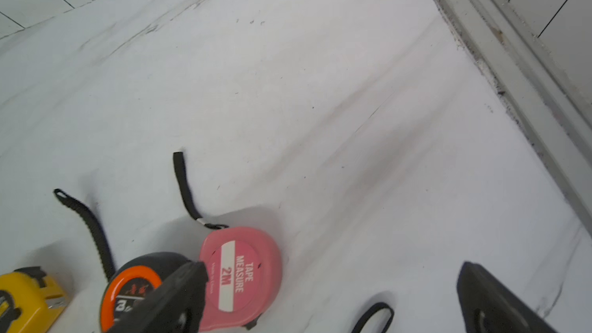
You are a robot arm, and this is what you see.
end effector lateral offset to the black strap at column 377, row 306	0.030 m to the right
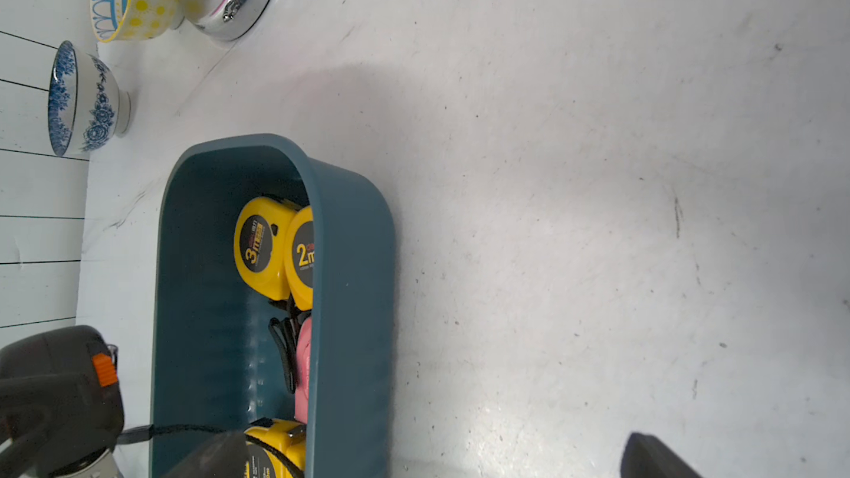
end effector lateral offset to the yellow patterned bowl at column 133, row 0	0.262 m to the left
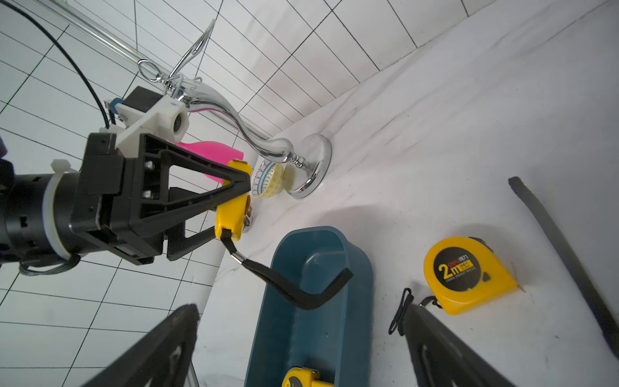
end effector lateral offset to the dark teal storage box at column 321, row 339	0.027 m to the right
